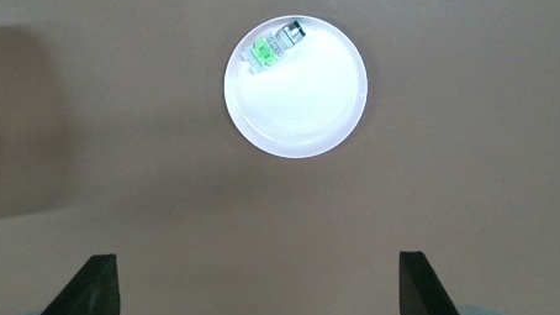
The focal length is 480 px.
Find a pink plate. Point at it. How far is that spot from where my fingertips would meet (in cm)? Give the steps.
Where the fingertips would meet: at (258, 262), depth ≈ 16.4 cm
Pink plate: at (296, 88), depth ≈ 63.0 cm
Forward = object depth - fingertip depth = 63.0 - 16.4 = 46.6 cm
Right of the fingertips ≈ 1.9 cm
Down from the fingertips ≈ -6.0 cm
Straight-line distance = √(forward² + right² + down²) = √(46.6² + 1.9² + (-6.0)²) = 47.0 cm
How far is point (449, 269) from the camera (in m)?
0.652
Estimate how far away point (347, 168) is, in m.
0.641
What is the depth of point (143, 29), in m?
0.629
